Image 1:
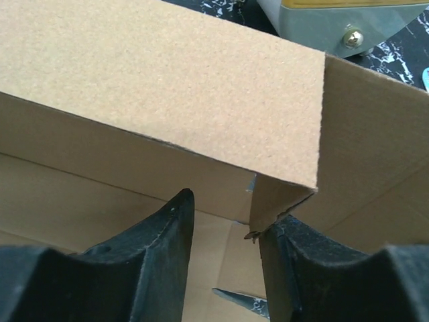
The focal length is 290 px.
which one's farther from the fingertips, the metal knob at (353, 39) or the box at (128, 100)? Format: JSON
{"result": "metal knob"}
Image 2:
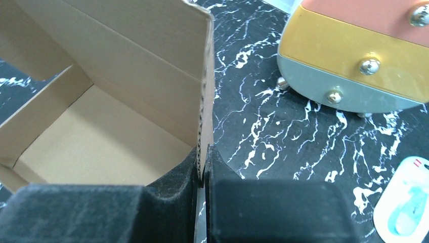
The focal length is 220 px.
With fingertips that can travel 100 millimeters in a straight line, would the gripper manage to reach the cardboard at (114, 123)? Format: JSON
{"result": false}
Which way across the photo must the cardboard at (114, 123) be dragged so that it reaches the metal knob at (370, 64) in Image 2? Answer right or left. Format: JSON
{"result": "right"}
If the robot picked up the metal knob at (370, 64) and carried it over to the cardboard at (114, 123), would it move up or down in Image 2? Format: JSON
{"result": "down"}
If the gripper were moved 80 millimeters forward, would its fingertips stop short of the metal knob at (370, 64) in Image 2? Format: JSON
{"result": true}
